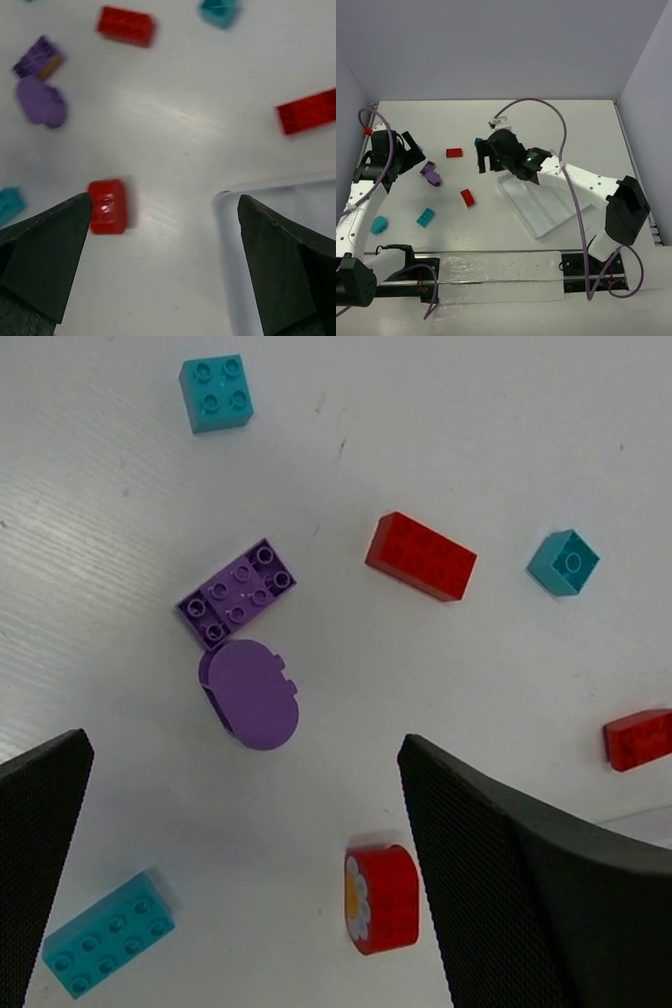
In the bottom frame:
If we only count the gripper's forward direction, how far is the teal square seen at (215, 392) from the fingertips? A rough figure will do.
21 centimetres
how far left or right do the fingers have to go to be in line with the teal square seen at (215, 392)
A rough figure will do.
left by 2 centimetres
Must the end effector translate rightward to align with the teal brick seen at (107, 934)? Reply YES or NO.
NO
